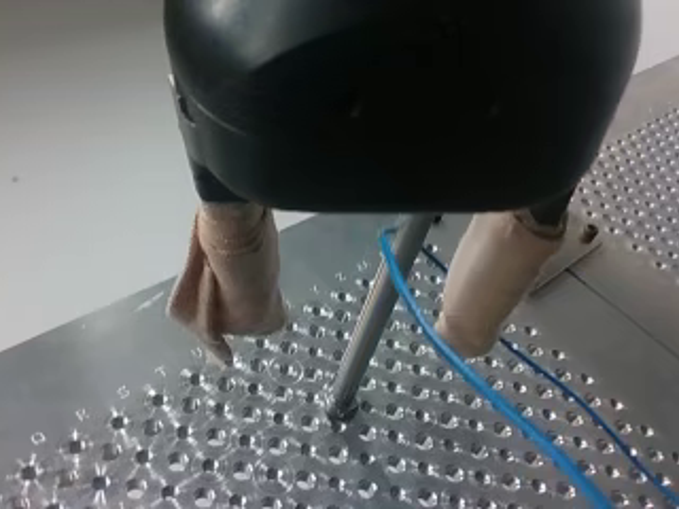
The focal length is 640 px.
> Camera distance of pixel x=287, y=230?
It's roughly 39.8 centimetres from the lens.
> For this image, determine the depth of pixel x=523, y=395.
The camera is 34.8 centimetres from pixel x=523, y=395.
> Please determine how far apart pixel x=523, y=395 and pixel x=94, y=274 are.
It's about 23.8 centimetres.
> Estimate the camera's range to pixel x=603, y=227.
Estimated at 47.5 centimetres.
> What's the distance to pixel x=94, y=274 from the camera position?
Around 34.0 centimetres.
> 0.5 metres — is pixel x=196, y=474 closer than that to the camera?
Yes
